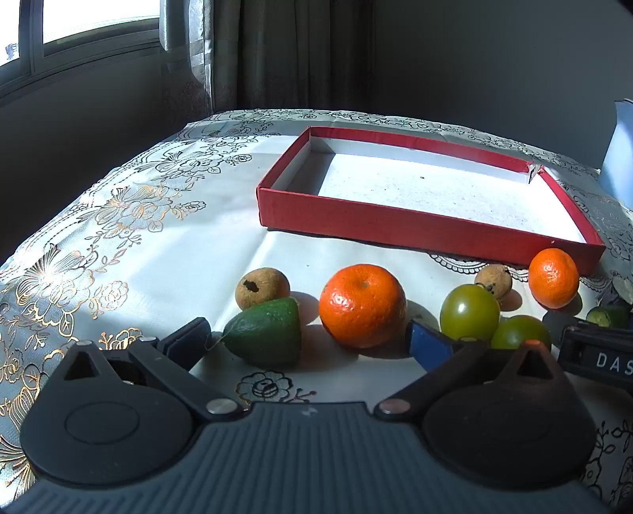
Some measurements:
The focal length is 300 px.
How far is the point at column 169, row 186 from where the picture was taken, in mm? 296
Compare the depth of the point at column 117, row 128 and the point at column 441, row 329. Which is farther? point at column 117, row 128
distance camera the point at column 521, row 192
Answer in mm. 297
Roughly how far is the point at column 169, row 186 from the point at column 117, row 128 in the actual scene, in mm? 525
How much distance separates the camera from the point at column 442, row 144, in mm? 328
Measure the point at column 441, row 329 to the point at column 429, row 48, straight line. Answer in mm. 1319
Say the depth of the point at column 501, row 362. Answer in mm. 78
